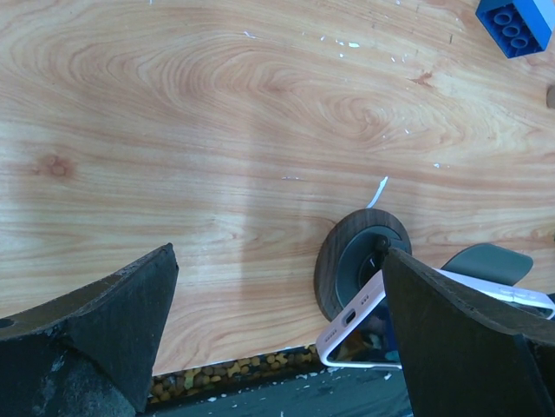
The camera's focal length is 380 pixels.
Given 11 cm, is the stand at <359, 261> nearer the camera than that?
no
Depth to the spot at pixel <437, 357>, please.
9.9 cm
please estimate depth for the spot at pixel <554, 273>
44.7 cm
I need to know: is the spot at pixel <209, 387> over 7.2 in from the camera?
yes
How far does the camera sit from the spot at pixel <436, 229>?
32.3 cm
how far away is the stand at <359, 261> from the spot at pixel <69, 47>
21.1 cm
